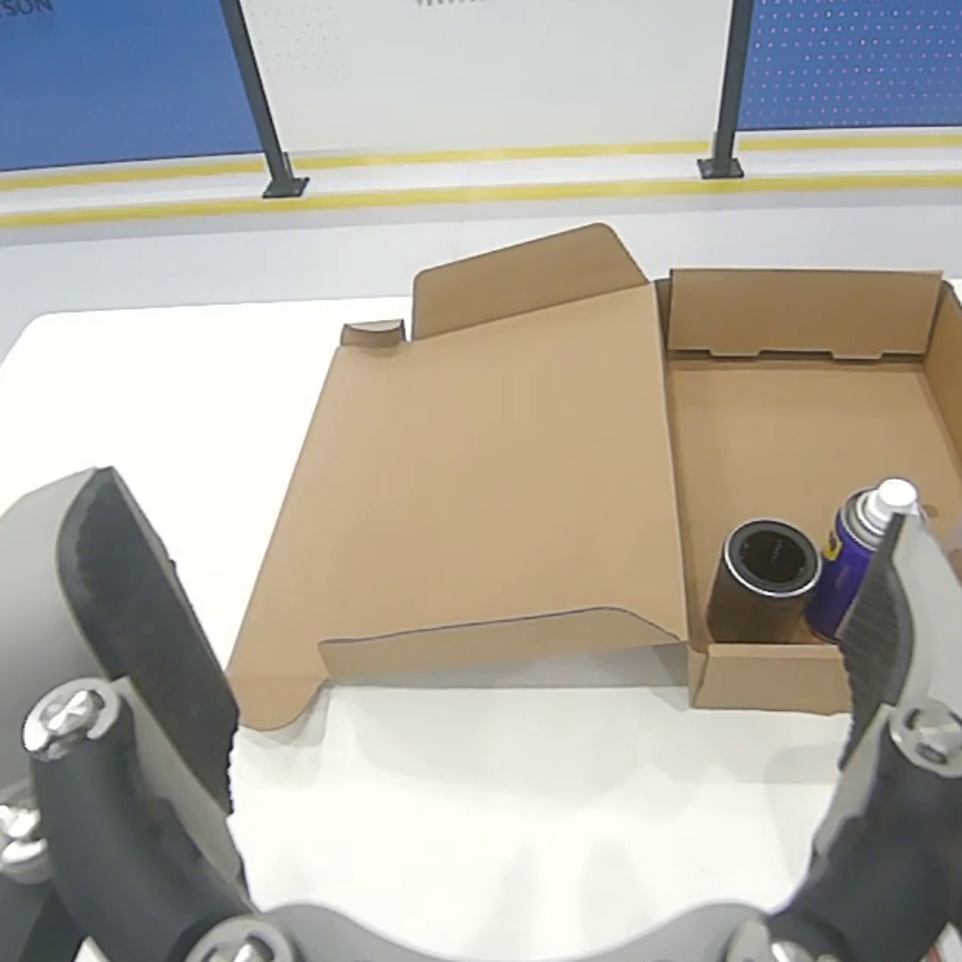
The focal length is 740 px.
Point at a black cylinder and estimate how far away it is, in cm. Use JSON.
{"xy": [769, 563], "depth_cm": 40.6}
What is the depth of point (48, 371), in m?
0.641
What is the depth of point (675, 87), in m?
2.318
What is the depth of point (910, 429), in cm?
53.5
